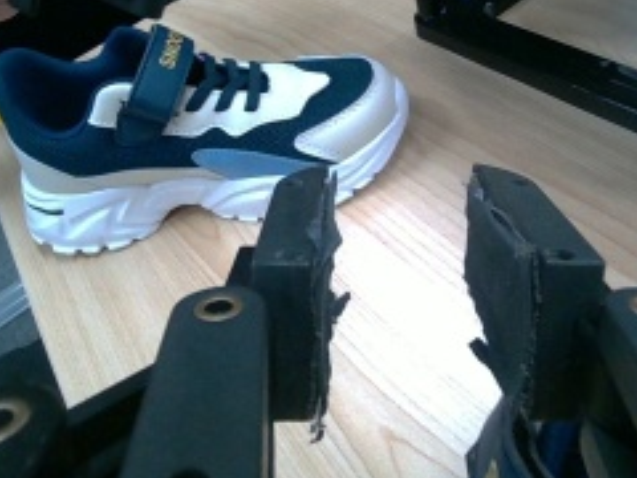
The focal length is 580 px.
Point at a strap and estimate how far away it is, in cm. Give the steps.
Location: (168, 59)
Endpoints: (134, 144), (178, 33)
Apparent span = √((178 - 134)² + (144 - 33)²) = 119 px
Real span ≈ 5.7 cm
Depth = focal length · real span / apparent span = 580 · 5.7 / 119 = 27.8 cm
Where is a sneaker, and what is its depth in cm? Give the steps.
Location: (155, 128)
Endpoints: (19, 158), (398, 80)
Apparent span = √((398 - 19)² + (158 - 80)²) = 387 px
Real span ≈ 19.3 cm
Depth = focal length · real span / apparent span = 580 · 19.3 / 387 = 28.9 cm
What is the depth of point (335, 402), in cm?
22.6
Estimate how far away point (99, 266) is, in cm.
31.6
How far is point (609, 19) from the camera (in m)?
0.343
